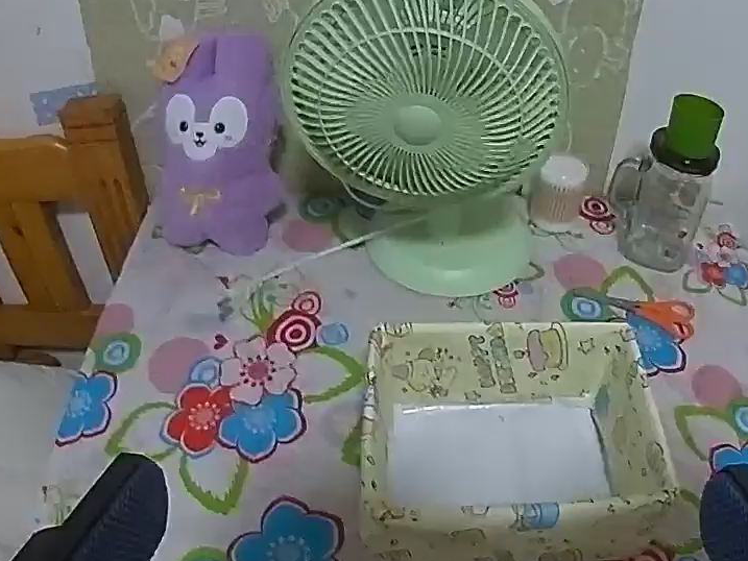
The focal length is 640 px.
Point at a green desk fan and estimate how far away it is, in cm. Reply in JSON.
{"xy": [425, 75], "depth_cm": 41.8}
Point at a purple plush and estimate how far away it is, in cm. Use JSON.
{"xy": [216, 193], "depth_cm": 60.9}
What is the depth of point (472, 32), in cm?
40.3
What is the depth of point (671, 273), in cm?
65.7
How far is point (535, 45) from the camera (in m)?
0.419
